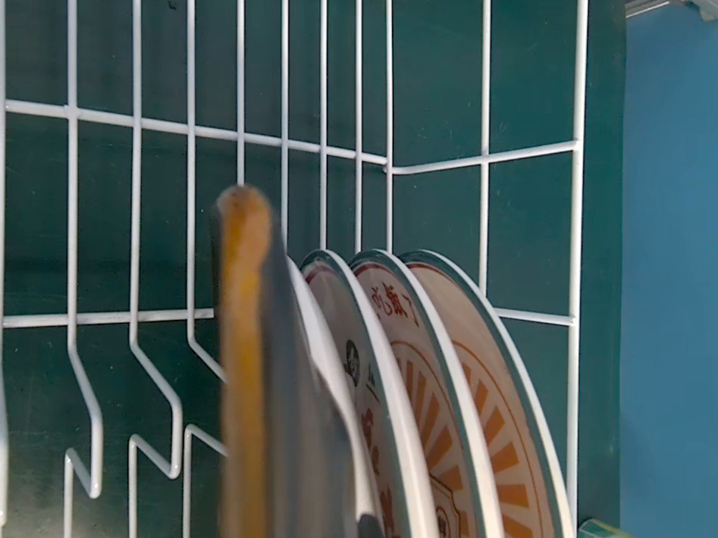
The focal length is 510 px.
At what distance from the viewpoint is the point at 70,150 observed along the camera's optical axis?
0.20m

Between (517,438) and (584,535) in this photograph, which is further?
(584,535)

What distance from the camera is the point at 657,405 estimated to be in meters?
0.58

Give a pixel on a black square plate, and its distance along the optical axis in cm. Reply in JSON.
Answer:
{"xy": [302, 459], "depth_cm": 8.5}

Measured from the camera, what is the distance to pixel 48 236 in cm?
20.4

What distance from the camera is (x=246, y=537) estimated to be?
0.08m

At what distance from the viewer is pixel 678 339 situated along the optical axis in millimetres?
566

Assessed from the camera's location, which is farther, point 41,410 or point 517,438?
point 41,410

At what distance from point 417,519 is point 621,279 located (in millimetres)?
553

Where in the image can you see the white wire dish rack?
(74, 104)

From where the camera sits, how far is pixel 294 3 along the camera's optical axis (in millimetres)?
268

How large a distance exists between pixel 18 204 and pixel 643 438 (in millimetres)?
631

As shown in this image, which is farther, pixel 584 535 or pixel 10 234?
pixel 584 535

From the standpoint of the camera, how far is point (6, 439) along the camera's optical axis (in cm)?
19.7

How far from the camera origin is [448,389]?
14.5 cm

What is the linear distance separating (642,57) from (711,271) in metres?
0.22

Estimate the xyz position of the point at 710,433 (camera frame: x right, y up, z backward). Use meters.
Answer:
(0.348, -0.152, -0.554)

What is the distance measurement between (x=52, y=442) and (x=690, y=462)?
601mm

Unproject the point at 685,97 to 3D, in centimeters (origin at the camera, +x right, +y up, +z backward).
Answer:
(32.6, 16.3, -54.7)
